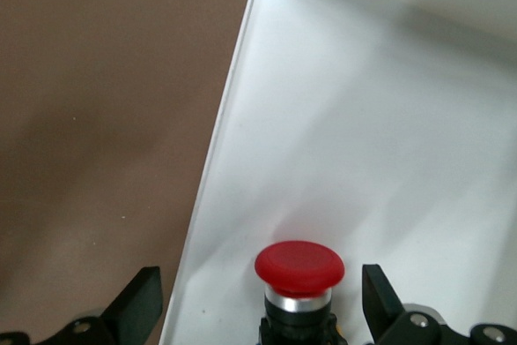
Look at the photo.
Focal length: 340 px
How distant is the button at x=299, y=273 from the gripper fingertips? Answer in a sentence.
The gap from the gripper tips to the button at x=299, y=273 is around 3.4 cm.
